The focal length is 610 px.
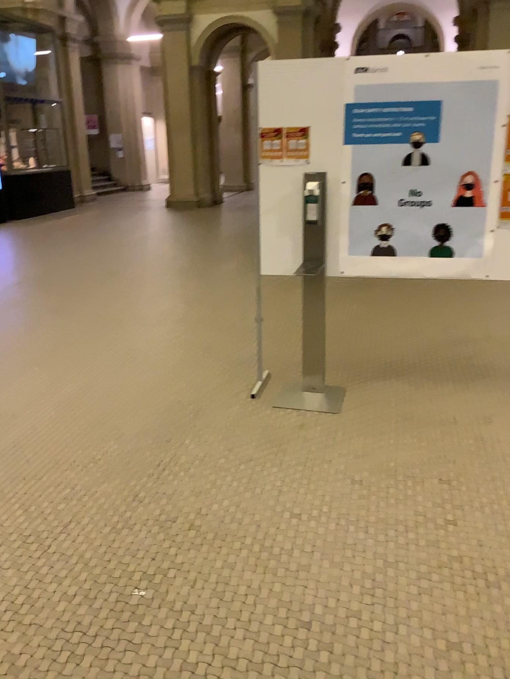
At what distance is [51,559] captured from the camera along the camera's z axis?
7.62ft

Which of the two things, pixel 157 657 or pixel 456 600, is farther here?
pixel 456 600

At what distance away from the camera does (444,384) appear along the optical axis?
3862 mm

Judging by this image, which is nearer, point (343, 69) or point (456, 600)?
point (456, 600)

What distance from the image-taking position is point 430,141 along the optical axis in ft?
10.7

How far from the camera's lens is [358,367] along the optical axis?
4144mm

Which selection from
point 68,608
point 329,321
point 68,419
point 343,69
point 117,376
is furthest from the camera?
point 329,321

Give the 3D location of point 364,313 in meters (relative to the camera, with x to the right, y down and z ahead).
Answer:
(0.89, -0.22, 4.96)

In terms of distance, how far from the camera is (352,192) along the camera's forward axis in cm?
344

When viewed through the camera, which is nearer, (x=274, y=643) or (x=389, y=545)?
(x=274, y=643)

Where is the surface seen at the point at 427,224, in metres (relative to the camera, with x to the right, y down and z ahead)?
(0.97, -0.65, 3.41)

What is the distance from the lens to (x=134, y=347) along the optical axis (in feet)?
15.0

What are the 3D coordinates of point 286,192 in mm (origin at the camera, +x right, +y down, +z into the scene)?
(183, -855, 3522)

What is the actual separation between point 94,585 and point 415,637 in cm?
111

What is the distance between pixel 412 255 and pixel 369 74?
101cm

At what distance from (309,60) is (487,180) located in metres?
1.17

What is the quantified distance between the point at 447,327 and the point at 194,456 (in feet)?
8.15

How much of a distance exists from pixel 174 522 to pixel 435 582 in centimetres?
104

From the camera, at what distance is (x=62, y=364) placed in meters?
4.31

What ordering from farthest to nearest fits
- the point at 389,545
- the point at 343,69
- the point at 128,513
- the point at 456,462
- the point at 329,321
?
the point at 329,321, the point at 343,69, the point at 456,462, the point at 128,513, the point at 389,545

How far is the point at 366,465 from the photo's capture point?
2.95m

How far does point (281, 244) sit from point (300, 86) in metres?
0.88

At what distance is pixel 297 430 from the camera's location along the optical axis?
10.8 feet
